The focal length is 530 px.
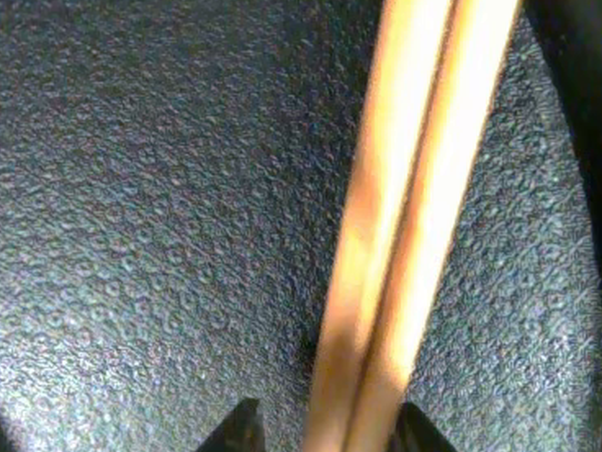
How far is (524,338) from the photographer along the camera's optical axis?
0.317 feet

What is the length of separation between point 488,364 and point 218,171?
0.204ft

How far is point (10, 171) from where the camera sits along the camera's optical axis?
102 millimetres

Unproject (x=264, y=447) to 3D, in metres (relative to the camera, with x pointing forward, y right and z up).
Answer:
(0.102, -0.007, -0.043)

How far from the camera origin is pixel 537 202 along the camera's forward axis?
0.091 metres

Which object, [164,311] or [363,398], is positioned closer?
[363,398]

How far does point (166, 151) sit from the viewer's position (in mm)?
97

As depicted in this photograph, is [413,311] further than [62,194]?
No

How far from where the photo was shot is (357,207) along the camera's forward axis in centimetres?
7.5

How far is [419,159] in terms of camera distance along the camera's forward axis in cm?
7.3

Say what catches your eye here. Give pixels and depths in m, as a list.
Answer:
- chopsticks (419,203): 0.074 m

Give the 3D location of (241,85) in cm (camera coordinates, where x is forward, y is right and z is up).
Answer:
(9.3, -1.0, 2.4)

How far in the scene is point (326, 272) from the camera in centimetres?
9.9

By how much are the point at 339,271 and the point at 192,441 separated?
2.24 inches

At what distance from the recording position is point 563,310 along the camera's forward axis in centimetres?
9.5

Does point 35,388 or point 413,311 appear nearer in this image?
point 413,311

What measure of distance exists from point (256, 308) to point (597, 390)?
67mm
